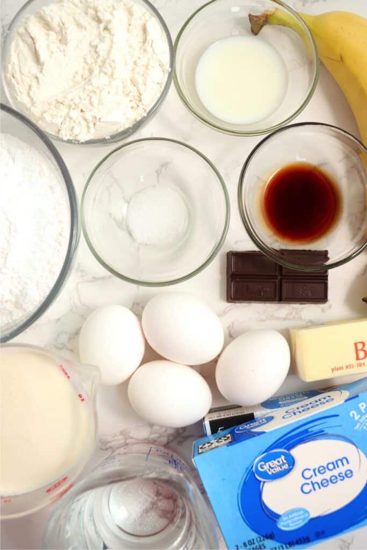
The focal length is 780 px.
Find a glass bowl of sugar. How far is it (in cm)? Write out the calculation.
Location: (155, 212)
Opposite edges: (89, 246), (221, 177)
Span in pixels = √((221 − 89)² + (246 − 177)²) = 149 px
Physical span ≈ 10.3 cm
Distance = focal length × physical span ÷ span in pixels = 780 × 10.3 ÷ 149 = 53.9 cm
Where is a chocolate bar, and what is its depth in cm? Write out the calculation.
Location: (275, 278)
Opposite edges: (227, 277), (326, 279)
Span in pixels = √((326 − 227)² + (279 − 277)²) = 99 px
Physical span ≈ 6.9 cm
Distance = focal length × physical span ÷ span in pixels = 780 × 6.9 ÷ 99 = 54.4 cm
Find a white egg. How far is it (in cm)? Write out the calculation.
Location: (168, 393)
Opposite edges: (129, 384), (210, 405)
Span in pixels = √((210 − 129)² + (405 − 384)²) = 84 px
Physical span ≈ 5.5 cm
Distance = focal length × physical span ÷ span in pixels = 780 × 5.5 ÷ 84 = 51.1 cm
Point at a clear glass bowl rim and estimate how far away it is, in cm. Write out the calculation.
Location: (159, 282)
Opposite edges: (89, 248), (224, 185)
Span in pixels = √((224 − 89)² + (248 − 185)²) = 149 px
Physical span ≈ 9.9 cm
Distance = focal length × physical span ÷ span in pixels = 780 × 9.9 ÷ 149 = 51.8 cm
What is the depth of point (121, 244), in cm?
54.2
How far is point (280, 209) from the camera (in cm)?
53.6
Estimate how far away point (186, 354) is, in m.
0.508
